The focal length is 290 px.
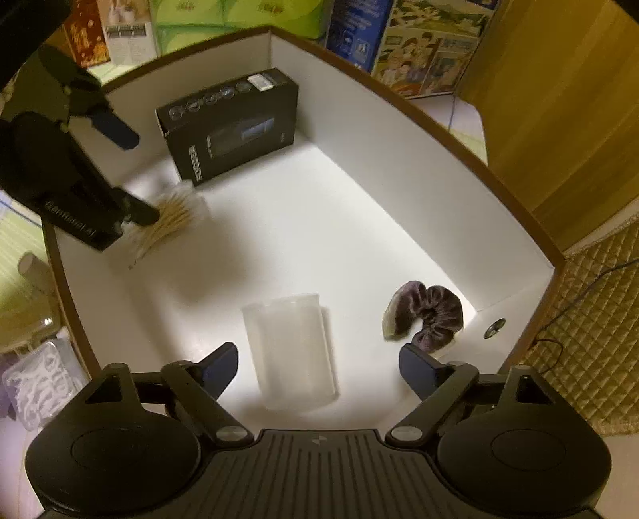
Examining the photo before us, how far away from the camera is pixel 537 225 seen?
6.13 inches

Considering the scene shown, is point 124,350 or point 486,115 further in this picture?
point 486,115

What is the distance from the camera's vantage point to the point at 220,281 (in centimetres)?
23.3

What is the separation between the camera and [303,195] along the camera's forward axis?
0.276m

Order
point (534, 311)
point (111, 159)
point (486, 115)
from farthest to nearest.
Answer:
point (486, 115) → point (111, 159) → point (534, 311)

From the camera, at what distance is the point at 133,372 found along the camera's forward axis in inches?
7.69

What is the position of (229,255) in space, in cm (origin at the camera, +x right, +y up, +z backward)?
(-7.6, 1.7, -24.3)

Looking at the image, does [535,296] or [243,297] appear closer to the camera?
[535,296]

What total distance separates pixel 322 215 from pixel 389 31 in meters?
0.226

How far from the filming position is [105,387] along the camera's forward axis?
0.067m

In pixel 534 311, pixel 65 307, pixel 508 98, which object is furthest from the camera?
pixel 508 98

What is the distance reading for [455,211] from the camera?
0.208 m

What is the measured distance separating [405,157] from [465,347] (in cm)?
15.3

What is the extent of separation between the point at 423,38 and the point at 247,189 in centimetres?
28.6

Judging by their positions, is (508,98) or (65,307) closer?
(65,307)

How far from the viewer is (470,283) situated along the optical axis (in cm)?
23.7

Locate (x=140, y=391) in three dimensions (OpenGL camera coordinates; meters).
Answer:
(-0.055, -0.036, -0.075)

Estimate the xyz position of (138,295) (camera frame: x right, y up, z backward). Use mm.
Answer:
(-151, -16, -218)

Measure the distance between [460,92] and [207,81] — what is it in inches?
15.76

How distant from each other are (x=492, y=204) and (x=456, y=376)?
145mm

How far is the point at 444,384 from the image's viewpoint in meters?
0.078

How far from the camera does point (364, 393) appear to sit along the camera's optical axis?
0.215 metres

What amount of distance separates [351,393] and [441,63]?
1.423 feet
